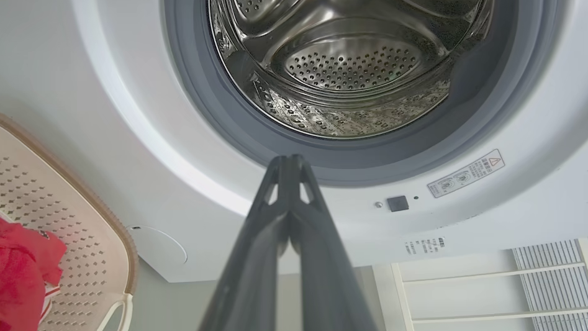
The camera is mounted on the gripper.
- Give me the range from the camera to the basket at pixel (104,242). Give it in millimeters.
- 406 mm
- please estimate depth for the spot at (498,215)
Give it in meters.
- 0.341 m
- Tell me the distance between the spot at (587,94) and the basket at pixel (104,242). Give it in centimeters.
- 55.5 cm
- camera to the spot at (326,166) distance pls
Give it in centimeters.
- 36.9 cm
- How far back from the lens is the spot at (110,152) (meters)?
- 0.383 m
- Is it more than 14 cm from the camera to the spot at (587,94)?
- yes
